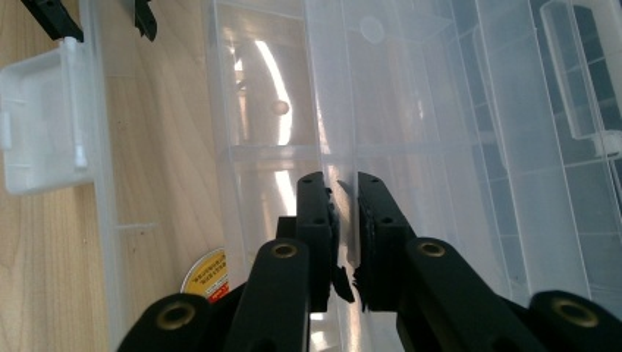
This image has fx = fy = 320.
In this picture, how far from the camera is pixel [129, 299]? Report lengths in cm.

22.0

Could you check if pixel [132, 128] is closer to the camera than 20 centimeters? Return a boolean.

False

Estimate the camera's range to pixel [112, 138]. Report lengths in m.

0.232

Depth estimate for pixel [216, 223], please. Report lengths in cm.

25.7

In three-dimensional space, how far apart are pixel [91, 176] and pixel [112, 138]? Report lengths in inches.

3.9

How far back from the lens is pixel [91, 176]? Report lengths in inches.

5.8

